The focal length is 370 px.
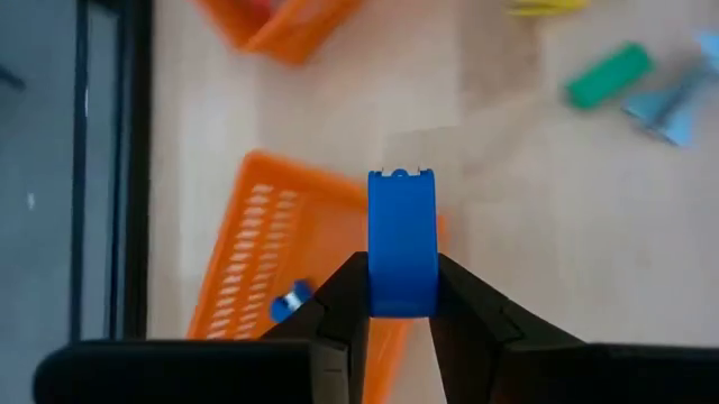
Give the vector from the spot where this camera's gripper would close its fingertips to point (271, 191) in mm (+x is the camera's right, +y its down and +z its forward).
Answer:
(-65, -28, 111)

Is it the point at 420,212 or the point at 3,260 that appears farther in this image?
the point at 3,260

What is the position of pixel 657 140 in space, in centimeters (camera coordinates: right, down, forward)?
(15.7, -3.4, 19.1)

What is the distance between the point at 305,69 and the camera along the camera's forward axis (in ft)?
0.835

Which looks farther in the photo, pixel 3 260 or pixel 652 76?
pixel 3 260

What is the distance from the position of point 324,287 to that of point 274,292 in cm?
18.1

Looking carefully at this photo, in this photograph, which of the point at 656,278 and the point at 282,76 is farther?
the point at 282,76

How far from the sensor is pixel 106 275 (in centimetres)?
27.0

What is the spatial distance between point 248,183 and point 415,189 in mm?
135

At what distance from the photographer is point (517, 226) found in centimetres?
20.8

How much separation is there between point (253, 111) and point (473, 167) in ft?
0.526

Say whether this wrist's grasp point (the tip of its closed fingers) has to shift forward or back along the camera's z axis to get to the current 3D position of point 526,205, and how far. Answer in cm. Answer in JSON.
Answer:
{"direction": "forward", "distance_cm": 9.8}

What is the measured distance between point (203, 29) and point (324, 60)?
0.358 feet

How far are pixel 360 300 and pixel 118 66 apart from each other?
12.20 inches

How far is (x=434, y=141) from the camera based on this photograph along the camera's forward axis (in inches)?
8.87

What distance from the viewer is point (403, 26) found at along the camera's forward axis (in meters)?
0.236

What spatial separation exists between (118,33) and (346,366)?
337 millimetres

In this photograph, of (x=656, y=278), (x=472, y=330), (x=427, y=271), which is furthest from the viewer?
(x=656, y=278)

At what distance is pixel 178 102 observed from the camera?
0.285 meters

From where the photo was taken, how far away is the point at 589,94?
0.189 metres

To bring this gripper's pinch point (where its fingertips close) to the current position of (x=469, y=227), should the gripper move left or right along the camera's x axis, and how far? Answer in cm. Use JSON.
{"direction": "right", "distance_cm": 5.3}

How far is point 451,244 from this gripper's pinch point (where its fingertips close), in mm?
117

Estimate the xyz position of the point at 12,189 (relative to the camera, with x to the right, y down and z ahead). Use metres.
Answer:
(-1.236, -0.058, 1.272)

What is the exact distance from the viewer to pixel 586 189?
199 mm

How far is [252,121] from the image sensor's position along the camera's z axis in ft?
0.866

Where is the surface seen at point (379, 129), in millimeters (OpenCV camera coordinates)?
(11, -49, 236)

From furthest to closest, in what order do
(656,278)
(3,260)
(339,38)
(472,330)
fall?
(3,260) > (339,38) > (656,278) > (472,330)
